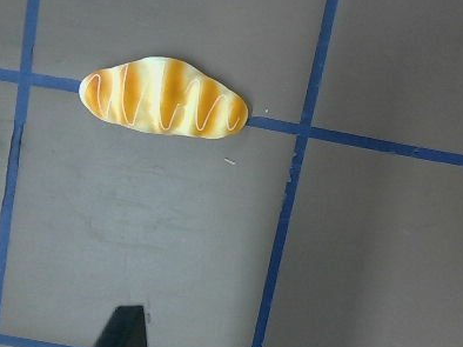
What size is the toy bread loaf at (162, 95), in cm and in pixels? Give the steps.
Real span ≈ 13.2 cm
Edges: (80, 88), (247, 103)
Span in the image = √((247 - 80)² + (103 - 88)²) = 168 px
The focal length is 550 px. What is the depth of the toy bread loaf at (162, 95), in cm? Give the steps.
Depth = focal length · real span / span in the image = 550 · 13.2 / 168 = 43.2 cm
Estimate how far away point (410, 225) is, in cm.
48.6
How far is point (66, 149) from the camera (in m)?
0.466
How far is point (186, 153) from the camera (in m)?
0.469
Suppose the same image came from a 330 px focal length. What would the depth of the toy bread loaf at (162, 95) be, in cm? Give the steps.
Depth = focal length · real span / span in the image = 330 · 13.2 / 168 = 25.9 cm
